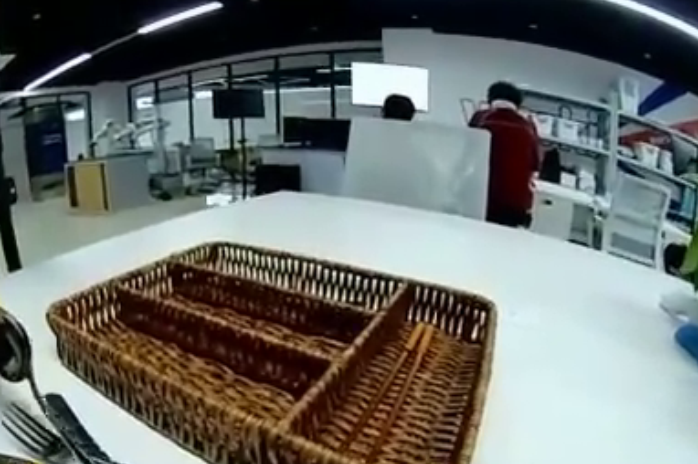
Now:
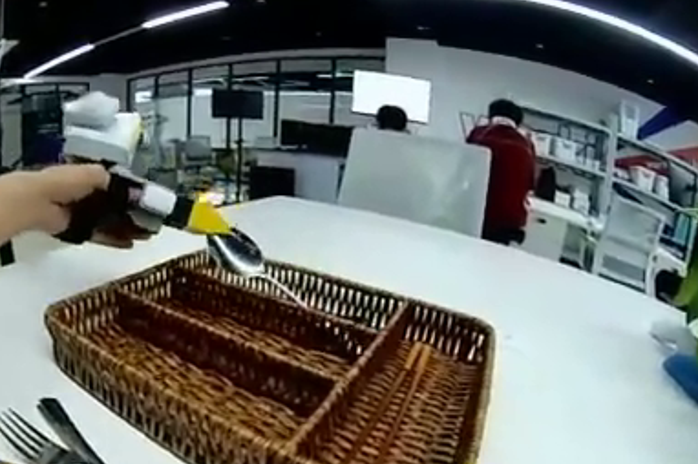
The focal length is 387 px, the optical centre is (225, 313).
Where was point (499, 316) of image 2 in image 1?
[501, 294]
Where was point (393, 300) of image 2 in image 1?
[393, 282]
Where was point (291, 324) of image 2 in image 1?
[290, 311]
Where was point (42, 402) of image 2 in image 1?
[47, 398]
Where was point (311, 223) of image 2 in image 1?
[313, 215]
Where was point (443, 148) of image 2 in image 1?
[442, 134]
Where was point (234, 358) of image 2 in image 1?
[233, 347]
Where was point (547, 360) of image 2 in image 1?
[554, 337]
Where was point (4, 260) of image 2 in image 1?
[11, 267]
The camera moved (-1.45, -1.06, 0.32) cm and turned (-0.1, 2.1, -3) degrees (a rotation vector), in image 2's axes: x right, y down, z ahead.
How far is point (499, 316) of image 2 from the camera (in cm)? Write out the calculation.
Match in image 1: (501, 294)
Lens distortion: too large to triangulate
Depth by eye ≈ 47.9 cm
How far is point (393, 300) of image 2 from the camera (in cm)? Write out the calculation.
Match in image 1: (393, 282)
Lens distortion: too large to triangulate
Depth by eye ≈ 37.3 cm
